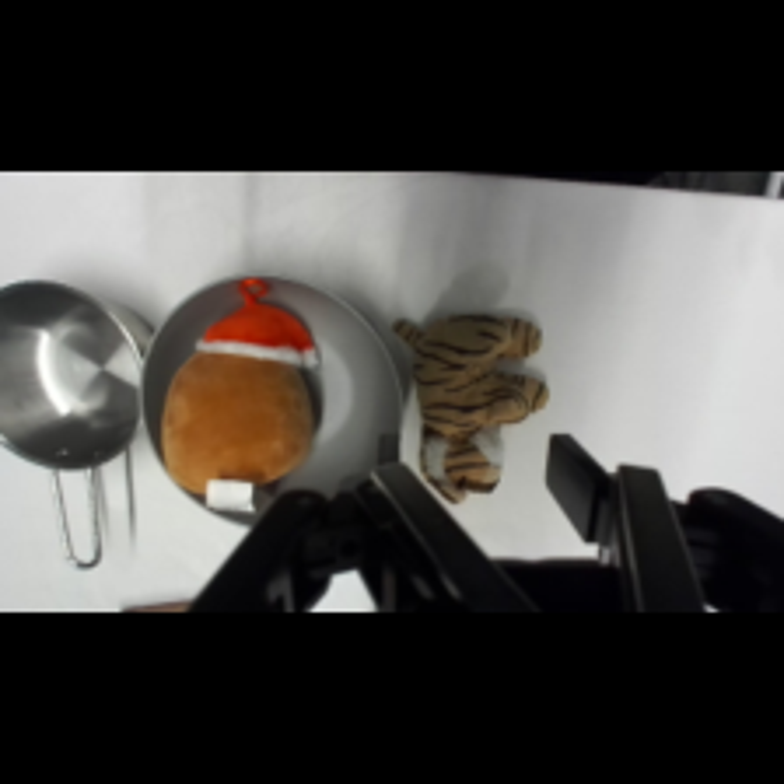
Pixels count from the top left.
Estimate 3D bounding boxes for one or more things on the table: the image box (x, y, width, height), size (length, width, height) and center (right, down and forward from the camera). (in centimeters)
- tiger plush toy: [396, 315, 154, 189], [12.4, 10.0, 6.9], [6.3, 0.7, 30.1] cm

